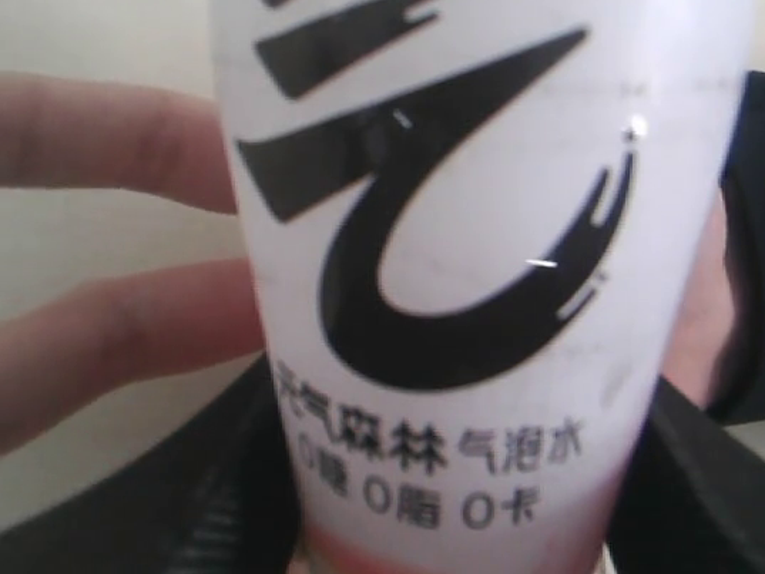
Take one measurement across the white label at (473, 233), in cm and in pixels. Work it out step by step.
Real span ≈ 4.6 cm
Endpoints: (245, 233), (700, 233)
Apparent span = 700 - 245 = 455 px
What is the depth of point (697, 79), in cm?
6.1
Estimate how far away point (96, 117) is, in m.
0.108
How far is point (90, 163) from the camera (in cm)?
10.9
